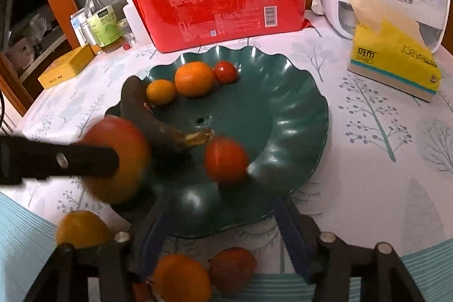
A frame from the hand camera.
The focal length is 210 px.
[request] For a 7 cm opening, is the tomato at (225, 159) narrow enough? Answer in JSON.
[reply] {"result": true}
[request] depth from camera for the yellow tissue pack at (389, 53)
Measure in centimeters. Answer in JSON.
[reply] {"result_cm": 17.7}
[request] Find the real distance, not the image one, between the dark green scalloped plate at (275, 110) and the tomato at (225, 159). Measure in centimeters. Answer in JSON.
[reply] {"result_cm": 9.2}
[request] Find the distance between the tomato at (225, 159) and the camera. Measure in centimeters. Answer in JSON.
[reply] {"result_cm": 14.5}
